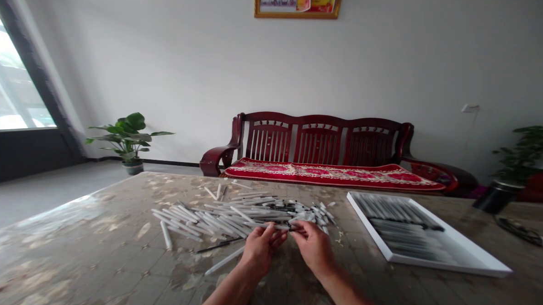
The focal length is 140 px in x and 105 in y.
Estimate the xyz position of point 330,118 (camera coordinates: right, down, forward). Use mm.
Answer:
(597, -456, 1439)

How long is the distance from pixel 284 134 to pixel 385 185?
99.3 centimetres

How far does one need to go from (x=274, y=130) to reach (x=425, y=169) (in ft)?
4.469

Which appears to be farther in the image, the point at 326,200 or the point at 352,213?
the point at 326,200

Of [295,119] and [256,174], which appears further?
[295,119]

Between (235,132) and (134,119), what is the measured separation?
103.5cm

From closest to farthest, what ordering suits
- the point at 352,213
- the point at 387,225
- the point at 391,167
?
the point at 387,225, the point at 352,213, the point at 391,167

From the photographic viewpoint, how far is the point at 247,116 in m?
1.463

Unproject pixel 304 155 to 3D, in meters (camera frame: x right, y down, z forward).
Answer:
(0.337, 0.039, 1.473)

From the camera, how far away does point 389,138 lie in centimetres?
140.8

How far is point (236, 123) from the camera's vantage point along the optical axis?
4.680 feet

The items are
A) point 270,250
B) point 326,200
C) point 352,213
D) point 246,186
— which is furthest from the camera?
point 246,186

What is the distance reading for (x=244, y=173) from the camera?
1067 mm

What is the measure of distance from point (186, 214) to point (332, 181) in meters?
0.872

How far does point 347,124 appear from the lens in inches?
55.83

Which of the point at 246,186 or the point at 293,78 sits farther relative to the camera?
the point at 293,78

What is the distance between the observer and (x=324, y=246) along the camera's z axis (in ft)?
0.974

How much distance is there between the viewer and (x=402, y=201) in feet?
1.875

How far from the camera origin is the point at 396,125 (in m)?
1.360

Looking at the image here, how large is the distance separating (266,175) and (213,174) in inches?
14.83

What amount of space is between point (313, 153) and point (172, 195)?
3.967ft

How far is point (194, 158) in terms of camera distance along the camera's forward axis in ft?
5.838

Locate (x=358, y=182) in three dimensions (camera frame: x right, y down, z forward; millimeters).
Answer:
(612, 285, 1000)
